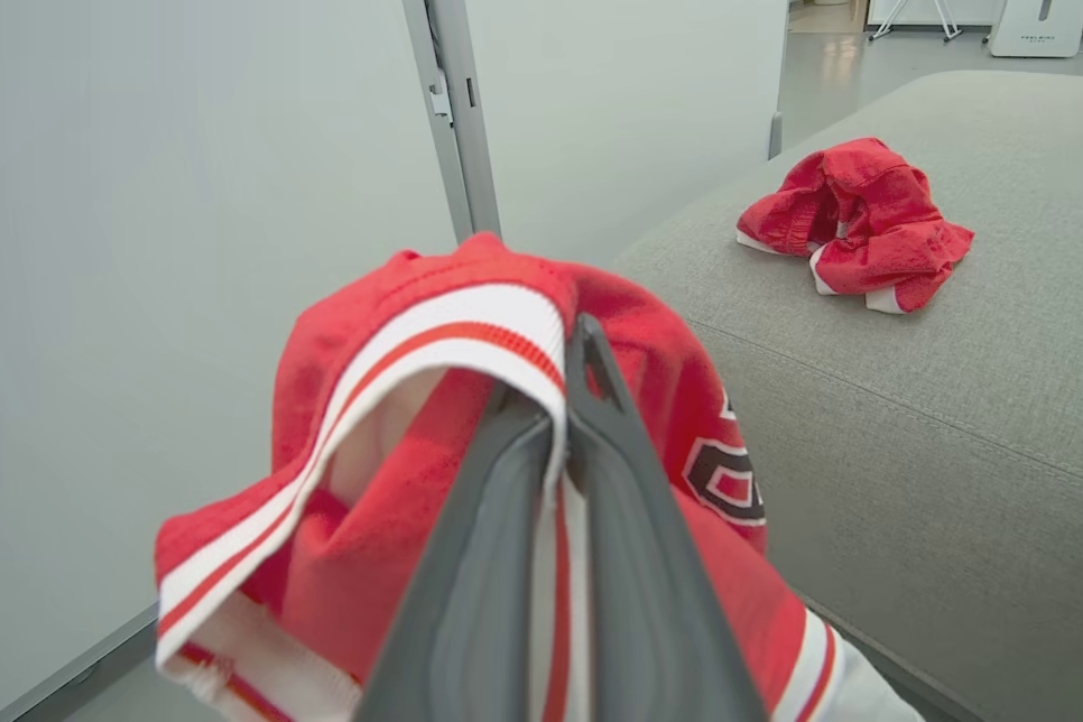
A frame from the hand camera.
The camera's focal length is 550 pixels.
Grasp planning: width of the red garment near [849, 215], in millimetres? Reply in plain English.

To fit around the red garment near [849, 215], the fingers should spread 142 millimetres.

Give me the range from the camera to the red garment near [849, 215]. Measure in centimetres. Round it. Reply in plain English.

Looking through the camera, the red garment near [849, 215] is about 45 centimetres away.

